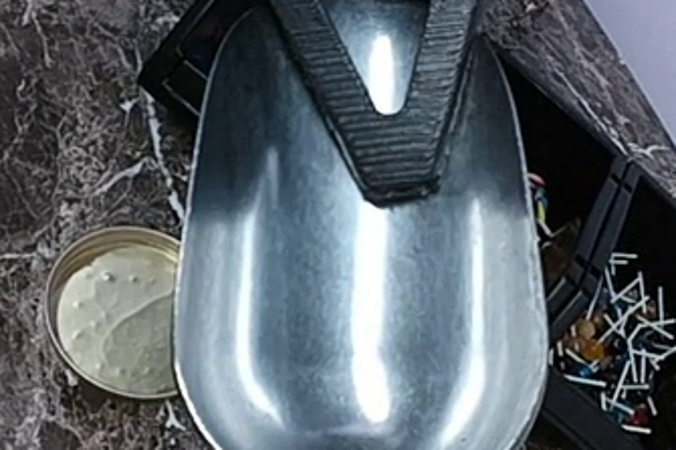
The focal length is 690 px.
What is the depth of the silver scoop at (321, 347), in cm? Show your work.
Actual span: about 5.7 cm
Edge pixels: (174, 329), (543, 375)
Span in pixels = sqrt((543 - 174)^2 + (375 - 329)^2) = 372 px
Distance = focal length * actual span / span in pixels = 690 * 5.7 / 372 = 10.6 cm
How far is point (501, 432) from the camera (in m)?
0.10
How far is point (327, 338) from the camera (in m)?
0.11
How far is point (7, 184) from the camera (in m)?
0.31
